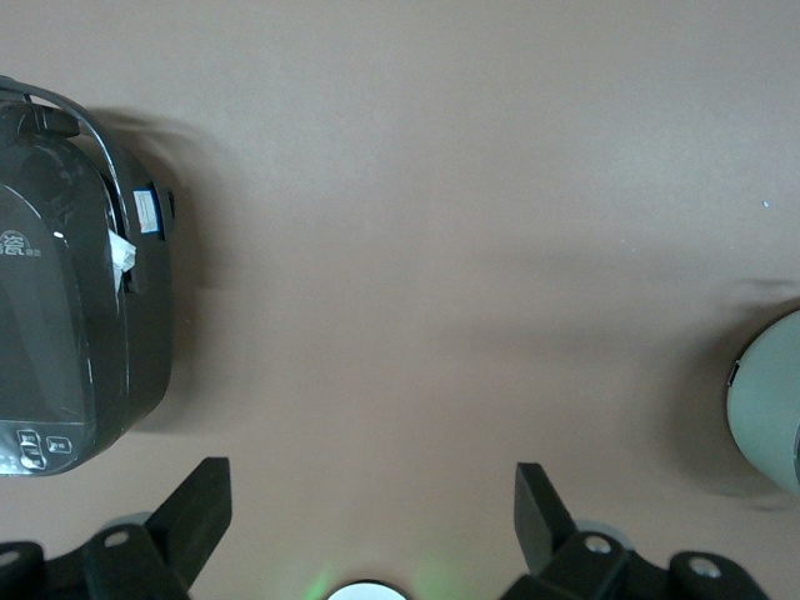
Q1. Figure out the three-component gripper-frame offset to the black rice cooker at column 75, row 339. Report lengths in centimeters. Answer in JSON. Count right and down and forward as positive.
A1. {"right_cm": -29.9, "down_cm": -0.5, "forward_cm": 28.8}

